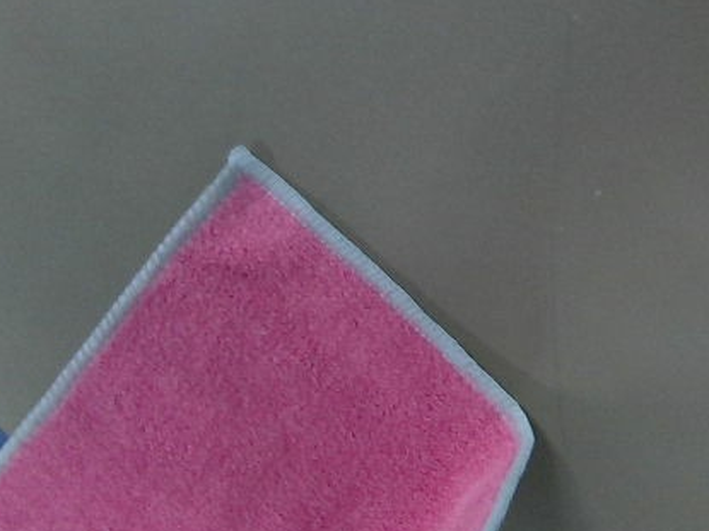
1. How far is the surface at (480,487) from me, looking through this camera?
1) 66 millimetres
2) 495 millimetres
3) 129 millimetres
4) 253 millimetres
4) 253 millimetres
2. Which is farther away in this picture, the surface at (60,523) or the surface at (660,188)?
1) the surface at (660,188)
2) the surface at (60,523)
2) the surface at (60,523)
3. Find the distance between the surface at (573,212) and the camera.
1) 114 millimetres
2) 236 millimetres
2) 236 millimetres
